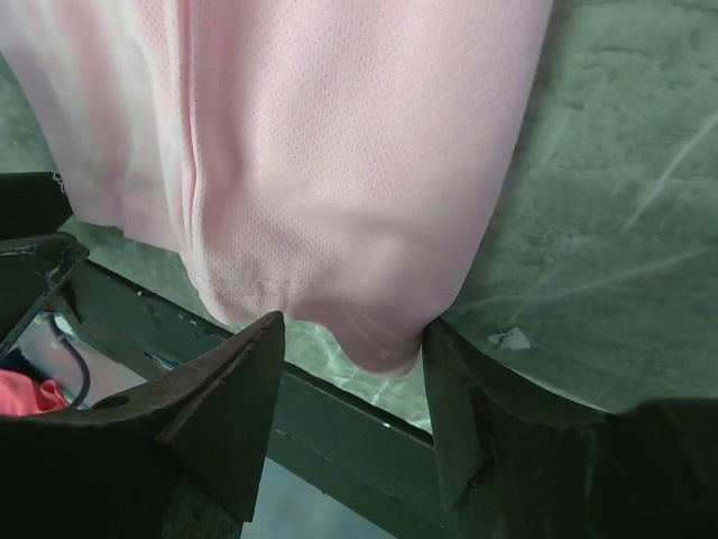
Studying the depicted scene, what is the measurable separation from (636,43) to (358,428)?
192 mm

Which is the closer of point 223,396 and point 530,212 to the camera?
point 223,396

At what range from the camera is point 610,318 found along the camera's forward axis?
11.2 centimetres

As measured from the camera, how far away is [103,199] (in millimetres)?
206

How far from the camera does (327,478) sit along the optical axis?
278 millimetres

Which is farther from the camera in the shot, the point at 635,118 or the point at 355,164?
the point at 355,164

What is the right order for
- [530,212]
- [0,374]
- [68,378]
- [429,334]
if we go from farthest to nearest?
[0,374] → [68,378] → [429,334] → [530,212]

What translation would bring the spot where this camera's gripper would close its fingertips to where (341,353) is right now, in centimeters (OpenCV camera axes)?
(-0.6, 1.9, 4.3)

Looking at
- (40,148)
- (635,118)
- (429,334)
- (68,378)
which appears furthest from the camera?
(68,378)

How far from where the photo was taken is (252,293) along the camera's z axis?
151 mm

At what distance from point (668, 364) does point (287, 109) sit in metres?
0.12

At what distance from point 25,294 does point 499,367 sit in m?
0.18

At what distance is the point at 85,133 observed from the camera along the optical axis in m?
0.18

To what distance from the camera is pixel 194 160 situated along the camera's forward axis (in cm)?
13.1

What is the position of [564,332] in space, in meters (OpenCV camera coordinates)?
(0.055, 0.018, 0.123)

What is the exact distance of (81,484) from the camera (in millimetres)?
50

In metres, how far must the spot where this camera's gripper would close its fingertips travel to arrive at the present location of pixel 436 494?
0.12

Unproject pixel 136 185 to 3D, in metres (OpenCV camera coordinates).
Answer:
(-0.101, -0.035, 0.190)

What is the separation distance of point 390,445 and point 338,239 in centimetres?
12.5

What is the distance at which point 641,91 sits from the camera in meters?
0.08

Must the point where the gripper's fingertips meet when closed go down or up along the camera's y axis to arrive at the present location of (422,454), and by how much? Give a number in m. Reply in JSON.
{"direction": "down", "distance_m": 0.066}

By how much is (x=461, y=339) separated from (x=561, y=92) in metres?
0.06

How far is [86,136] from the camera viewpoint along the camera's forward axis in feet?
0.61

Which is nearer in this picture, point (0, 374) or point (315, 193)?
point (315, 193)

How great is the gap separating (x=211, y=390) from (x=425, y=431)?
5.22 inches

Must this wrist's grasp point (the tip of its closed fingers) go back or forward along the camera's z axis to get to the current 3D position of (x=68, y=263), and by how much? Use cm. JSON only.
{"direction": "forward", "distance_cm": 2.7}

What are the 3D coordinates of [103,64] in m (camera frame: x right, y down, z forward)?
(-0.097, -0.074, 0.159)
